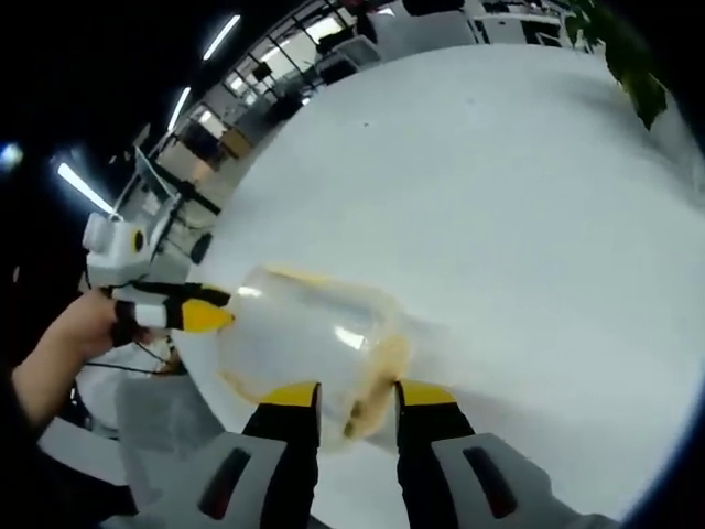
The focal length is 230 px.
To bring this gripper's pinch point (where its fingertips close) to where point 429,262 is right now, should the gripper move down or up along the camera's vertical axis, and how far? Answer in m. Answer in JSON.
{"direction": "up", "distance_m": 0.062}

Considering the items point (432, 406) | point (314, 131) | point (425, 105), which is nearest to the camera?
point (432, 406)

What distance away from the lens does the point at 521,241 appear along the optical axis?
0.168 metres

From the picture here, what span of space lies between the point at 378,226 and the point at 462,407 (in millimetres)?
203

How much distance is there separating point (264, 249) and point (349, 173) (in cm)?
18.6

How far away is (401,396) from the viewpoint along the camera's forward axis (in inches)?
3.49

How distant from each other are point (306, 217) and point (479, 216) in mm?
245

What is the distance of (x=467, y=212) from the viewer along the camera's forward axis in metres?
0.210

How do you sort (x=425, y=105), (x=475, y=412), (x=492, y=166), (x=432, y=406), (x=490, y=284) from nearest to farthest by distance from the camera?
(x=432, y=406)
(x=475, y=412)
(x=490, y=284)
(x=492, y=166)
(x=425, y=105)

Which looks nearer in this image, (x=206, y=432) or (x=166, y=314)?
(x=166, y=314)

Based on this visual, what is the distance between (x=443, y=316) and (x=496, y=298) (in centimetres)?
4.8

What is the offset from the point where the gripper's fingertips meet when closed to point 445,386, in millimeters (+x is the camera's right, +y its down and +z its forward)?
(57, 35, 27)

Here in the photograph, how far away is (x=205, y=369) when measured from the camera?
1.048ft

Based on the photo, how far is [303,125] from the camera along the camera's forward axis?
0.639 meters

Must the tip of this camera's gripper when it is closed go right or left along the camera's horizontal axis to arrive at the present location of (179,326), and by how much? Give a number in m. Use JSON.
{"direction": "left", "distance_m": 0.170}

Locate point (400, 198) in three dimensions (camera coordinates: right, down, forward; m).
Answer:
(0.051, -0.084, 0.264)

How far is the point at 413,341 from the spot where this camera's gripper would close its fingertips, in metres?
0.068

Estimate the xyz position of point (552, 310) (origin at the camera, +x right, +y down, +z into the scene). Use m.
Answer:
(0.154, 0.032, 0.133)

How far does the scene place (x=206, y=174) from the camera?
4.307 metres

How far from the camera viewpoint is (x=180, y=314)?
15.9cm

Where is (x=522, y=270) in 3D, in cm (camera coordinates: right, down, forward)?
(13.9, 0.0, 15.9)

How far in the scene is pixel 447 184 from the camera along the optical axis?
23.8cm

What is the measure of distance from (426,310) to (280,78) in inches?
216.76

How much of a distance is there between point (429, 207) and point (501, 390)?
0.627 ft

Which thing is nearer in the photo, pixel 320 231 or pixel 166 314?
pixel 166 314

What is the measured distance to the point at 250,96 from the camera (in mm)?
3589

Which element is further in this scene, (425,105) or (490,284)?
(425,105)
